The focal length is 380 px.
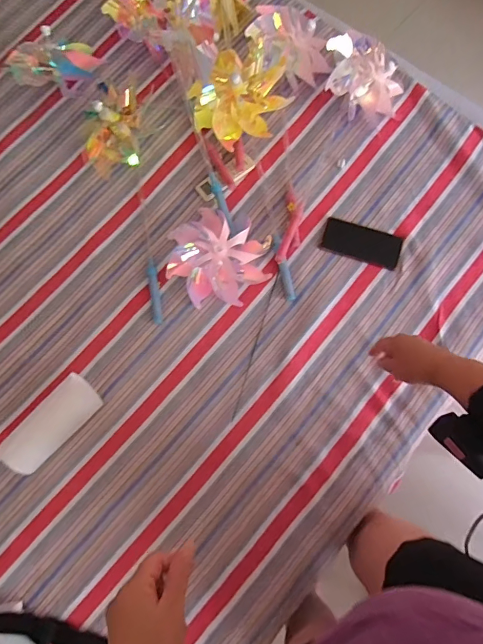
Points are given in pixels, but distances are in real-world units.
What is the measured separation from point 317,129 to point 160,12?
1.406 feet

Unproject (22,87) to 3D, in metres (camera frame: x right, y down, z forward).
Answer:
(-0.487, -0.520, 0.849)

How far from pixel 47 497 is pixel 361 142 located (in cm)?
96.7

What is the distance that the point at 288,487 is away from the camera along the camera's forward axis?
703mm

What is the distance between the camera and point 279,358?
2.478ft

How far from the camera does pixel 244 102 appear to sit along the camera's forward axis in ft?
2.529

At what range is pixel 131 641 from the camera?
30.3 centimetres

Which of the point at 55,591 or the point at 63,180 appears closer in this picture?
the point at 55,591

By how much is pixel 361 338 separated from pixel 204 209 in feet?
1.364

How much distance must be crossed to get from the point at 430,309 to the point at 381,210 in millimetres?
233

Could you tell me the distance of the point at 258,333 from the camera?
0.765 m

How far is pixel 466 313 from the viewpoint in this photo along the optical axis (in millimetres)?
770

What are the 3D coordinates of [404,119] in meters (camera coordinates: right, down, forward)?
(0.361, -0.449, 0.845)

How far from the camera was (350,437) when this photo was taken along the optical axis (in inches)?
28.26

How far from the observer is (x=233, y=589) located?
2.160 ft

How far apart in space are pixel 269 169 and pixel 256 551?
75.4 cm

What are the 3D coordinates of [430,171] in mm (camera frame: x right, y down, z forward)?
(409, -326, 827)

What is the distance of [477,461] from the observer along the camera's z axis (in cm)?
39.5

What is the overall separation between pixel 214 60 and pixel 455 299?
2.279 feet

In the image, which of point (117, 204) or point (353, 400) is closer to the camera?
point (353, 400)

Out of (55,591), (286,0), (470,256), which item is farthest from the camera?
(286,0)

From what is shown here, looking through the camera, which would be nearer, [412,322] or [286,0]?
[412,322]

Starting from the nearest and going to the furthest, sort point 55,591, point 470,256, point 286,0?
1. point 55,591
2. point 470,256
3. point 286,0
